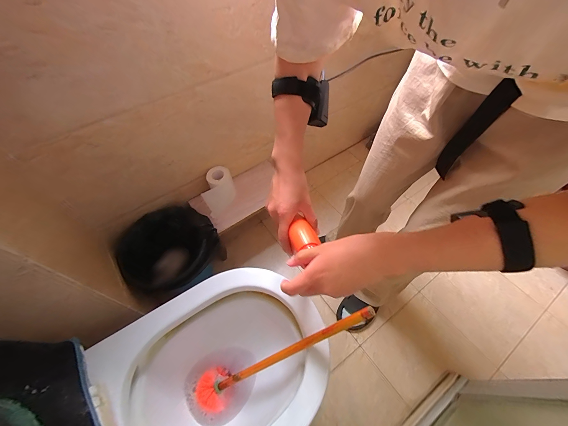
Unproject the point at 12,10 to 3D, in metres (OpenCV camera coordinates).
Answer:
(-0.425, -0.318, 0.405)

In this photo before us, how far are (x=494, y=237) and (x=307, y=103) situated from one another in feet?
0.939

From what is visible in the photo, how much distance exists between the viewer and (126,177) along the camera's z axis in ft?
2.426

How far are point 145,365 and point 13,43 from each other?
644mm

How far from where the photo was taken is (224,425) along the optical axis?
578mm

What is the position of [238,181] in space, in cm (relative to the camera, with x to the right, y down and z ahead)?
(-17.5, -12.1, 99.1)

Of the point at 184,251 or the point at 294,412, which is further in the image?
the point at 184,251

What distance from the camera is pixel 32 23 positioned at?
433 mm

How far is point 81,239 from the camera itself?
74.9 cm

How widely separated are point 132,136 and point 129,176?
141 millimetres

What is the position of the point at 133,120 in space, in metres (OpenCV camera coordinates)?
(-0.365, -0.224, 0.630)

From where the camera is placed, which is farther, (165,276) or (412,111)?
(165,276)

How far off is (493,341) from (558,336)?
20.6 centimetres

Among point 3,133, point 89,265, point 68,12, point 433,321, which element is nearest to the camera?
point 68,12

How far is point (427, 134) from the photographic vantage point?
45.2cm

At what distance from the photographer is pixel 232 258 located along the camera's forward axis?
1.075m

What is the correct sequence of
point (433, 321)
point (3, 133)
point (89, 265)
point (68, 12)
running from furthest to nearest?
point (433, 321) > point (89, 265) > point (3, 133) > point (68, 12)

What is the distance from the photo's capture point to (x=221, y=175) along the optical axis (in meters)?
0.881

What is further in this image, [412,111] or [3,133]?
[3,133]

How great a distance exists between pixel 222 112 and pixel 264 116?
0.147m

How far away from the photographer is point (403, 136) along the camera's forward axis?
19.03 inches

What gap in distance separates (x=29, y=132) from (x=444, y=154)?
2.824 ft

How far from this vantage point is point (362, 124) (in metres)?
1.276
